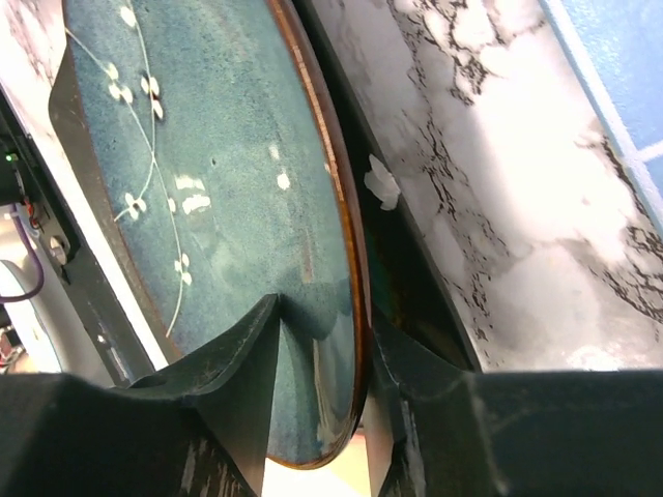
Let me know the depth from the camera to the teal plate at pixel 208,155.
It's roughly 0.168 metres from the lens.
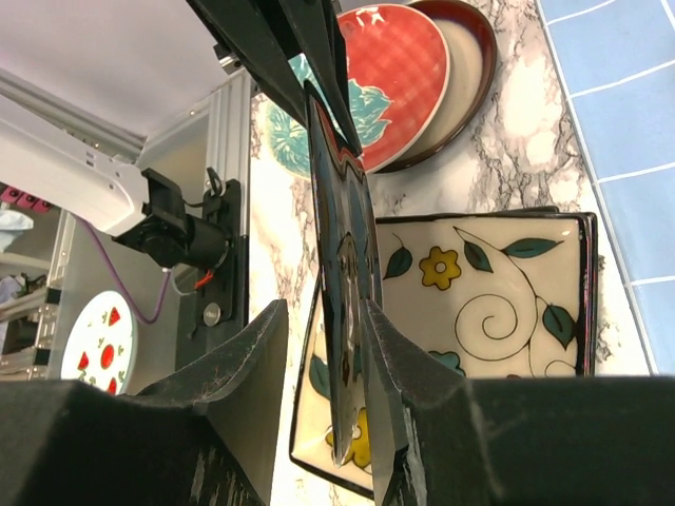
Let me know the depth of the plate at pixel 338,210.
It's roughly 0.177 metres from the lens.
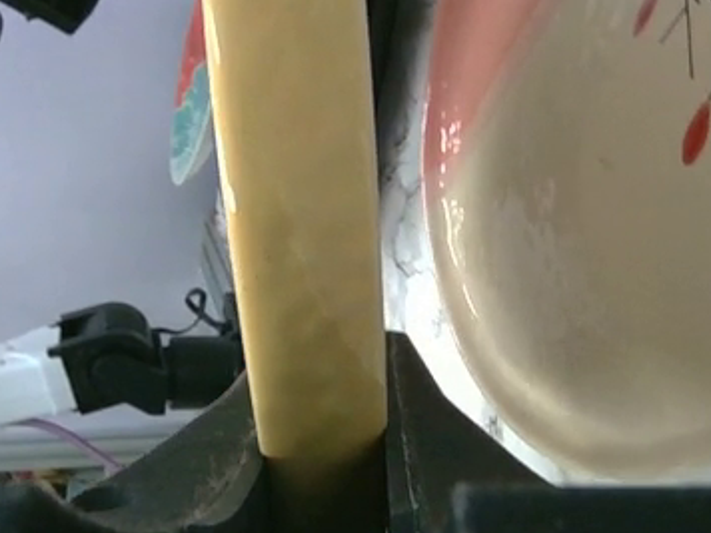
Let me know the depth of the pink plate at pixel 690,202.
It's roughly 0.183 metres from the lens.
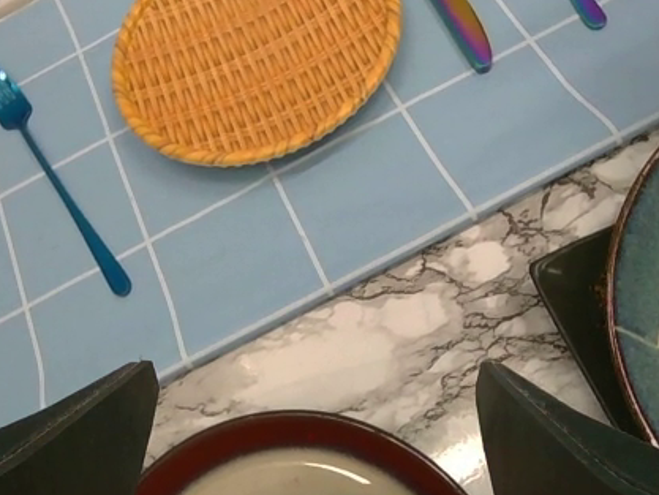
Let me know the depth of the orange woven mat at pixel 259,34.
It's roughly 0.394 metres from the lens.
